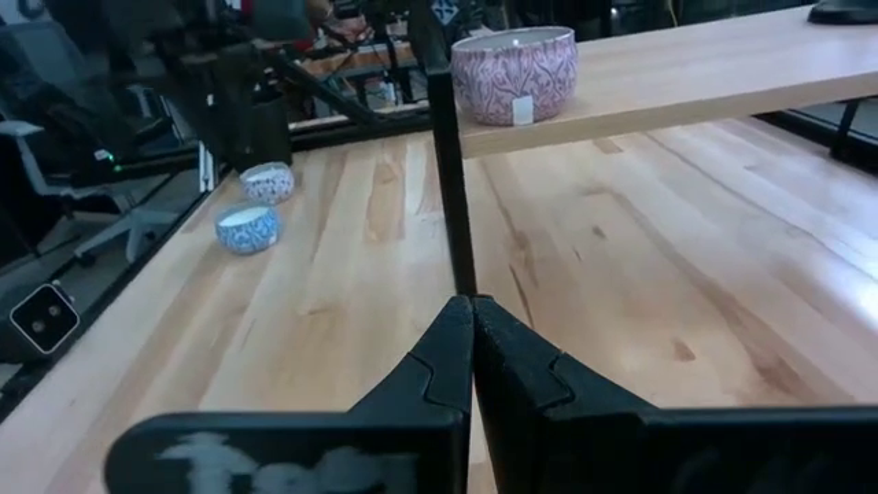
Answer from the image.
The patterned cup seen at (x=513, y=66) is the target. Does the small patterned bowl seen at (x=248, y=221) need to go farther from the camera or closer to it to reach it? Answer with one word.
closer
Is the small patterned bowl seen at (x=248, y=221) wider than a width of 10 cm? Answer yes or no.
no
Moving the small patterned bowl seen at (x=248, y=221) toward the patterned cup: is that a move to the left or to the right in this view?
right
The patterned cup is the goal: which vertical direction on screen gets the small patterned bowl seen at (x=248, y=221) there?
up
